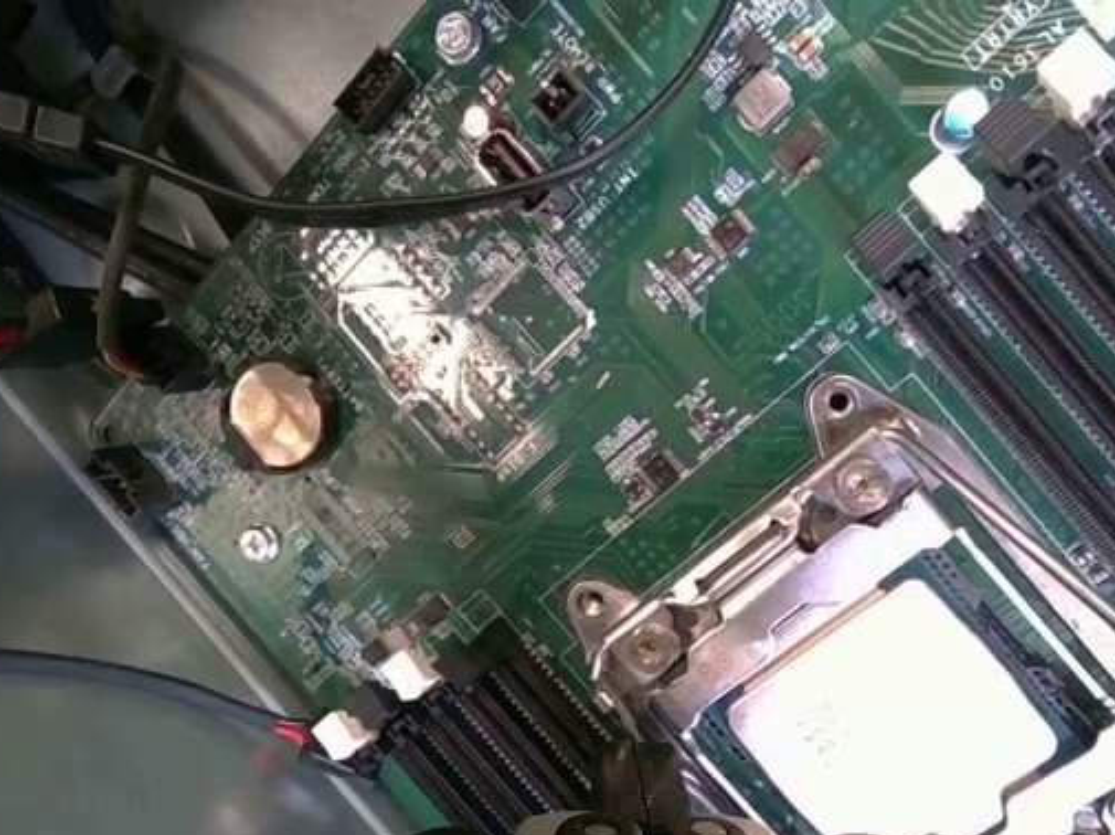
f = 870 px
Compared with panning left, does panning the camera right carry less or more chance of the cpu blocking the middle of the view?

More

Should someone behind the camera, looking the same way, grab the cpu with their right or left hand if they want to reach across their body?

Left

